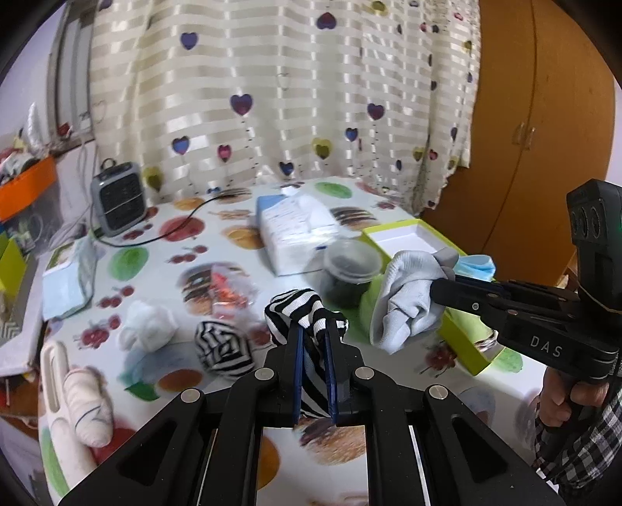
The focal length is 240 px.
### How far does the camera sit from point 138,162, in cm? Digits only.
43.3

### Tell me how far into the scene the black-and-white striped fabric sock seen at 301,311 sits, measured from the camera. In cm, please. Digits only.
11.5

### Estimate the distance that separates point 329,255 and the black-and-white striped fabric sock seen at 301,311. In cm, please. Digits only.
16.7

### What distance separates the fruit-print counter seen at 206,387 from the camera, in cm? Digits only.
19.7

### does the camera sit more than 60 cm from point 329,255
No.

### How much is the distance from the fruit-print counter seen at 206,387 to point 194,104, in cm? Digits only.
57.1

